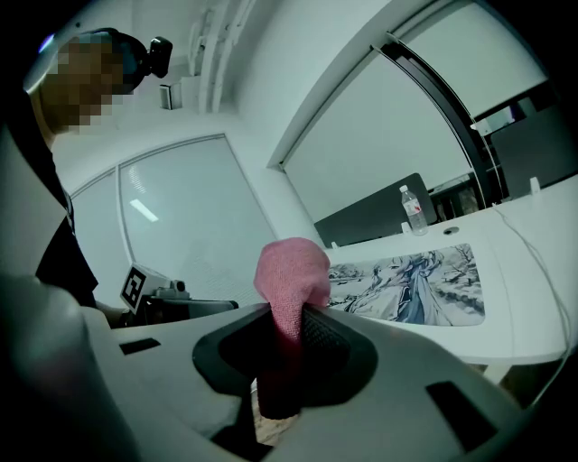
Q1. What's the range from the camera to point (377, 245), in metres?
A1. 0.651 m from the camera.

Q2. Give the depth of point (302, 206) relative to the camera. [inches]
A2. About 57.1 in.

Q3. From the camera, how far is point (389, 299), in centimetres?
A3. Its depth is about 29.1 cm.

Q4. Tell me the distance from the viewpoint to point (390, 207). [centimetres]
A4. Maybe 59.3 cm.

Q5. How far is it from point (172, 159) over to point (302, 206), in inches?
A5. I get 56.2 in.

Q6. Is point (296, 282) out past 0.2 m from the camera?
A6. Nope

